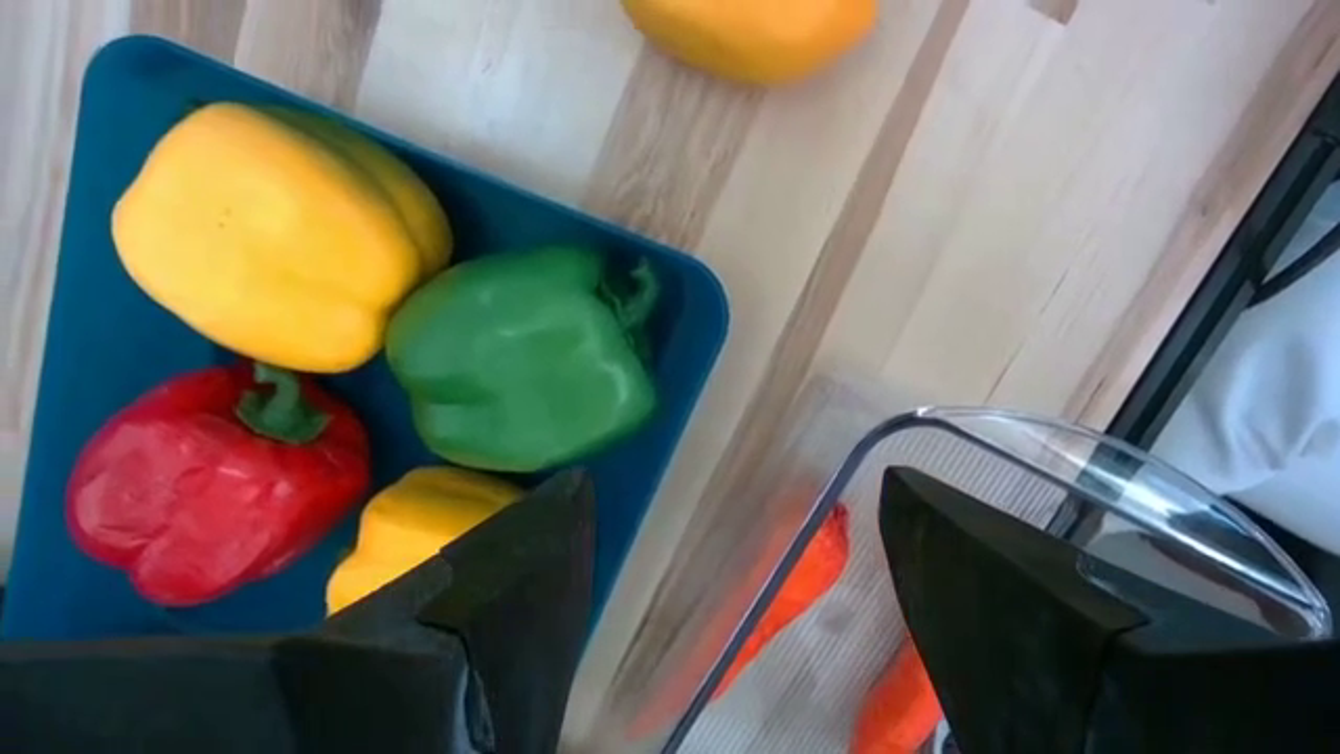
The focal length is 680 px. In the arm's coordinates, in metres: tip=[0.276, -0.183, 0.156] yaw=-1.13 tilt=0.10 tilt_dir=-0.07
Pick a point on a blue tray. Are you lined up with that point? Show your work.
Blue tray: pixel (126, 128)
Where the gripper would land: (696, 363)
Error right in the image ≈ -0.162 m
Error up in the image ≈ 0.069 m
Image right, in the arm's axes = (cos(yaw), sin(yaw)) = (cos(-1.13), sin(-1.13)) = (0.427, -0.904)
Image up, in the arm's axes = (-sin(yaw), cos(yaw)) = (0.904, 0.427)
Move = error right · image right + error up · image up = -0.162 · (0.427, -0.904) + 0.069 · (0.904, 0.427) = (-0.007, 0.176) m
Target = tip + move = (0.276, -0.183) + (-0.007, 0.176) = (0.269, -0.007) m
Length of the move = √((-0.007)² + 0.176²) = 0.176 m
Lined up (within 0.02 m)? 0.176 ≥ 0.02, so no
